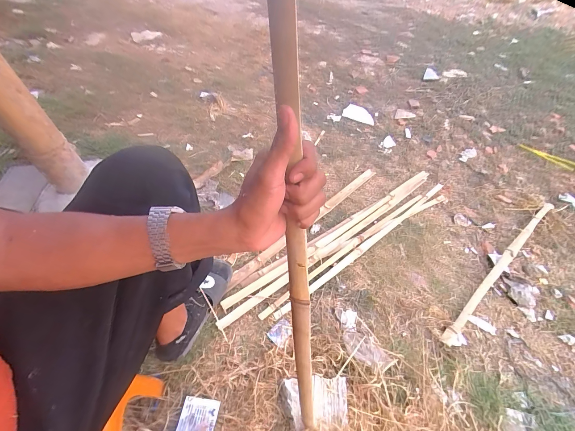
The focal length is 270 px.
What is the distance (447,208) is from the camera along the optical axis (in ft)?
3.358

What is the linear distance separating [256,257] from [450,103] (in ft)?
4.349

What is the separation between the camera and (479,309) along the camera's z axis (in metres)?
0.774

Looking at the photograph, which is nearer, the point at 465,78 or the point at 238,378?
the point at 238,378

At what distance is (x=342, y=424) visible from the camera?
519 millimetres

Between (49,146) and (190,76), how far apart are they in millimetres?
1270

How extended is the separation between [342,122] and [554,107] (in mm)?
1157

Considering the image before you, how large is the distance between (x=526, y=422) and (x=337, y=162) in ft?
3.086

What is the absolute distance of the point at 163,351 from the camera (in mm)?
565

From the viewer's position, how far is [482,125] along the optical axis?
135.3 cm

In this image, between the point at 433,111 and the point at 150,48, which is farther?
the point at 150,48

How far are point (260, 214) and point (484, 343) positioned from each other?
80.1 centimetres

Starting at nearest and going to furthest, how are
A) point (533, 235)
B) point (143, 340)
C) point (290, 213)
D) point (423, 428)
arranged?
1. point (290, 213)
2. point (143, 340)
3. point (423, 428)
4. point (533, 235)

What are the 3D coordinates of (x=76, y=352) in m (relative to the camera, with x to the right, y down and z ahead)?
(-0.229, 0.149, 0.297)

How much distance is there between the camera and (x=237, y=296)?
0.719 metres

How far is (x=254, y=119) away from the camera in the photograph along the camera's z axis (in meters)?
1.379

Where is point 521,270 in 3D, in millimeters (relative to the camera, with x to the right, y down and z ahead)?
(746, 176, 871)

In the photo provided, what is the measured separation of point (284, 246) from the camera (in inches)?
33.21

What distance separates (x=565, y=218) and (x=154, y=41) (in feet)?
9.575

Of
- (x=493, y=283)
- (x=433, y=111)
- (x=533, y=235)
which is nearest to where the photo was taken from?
(x=493, y=283)

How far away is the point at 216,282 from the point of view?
69.1 centimetres

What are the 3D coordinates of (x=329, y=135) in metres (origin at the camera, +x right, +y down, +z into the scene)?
(0.203, -0.384, 1.316)

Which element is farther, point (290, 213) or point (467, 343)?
point (467, 343)
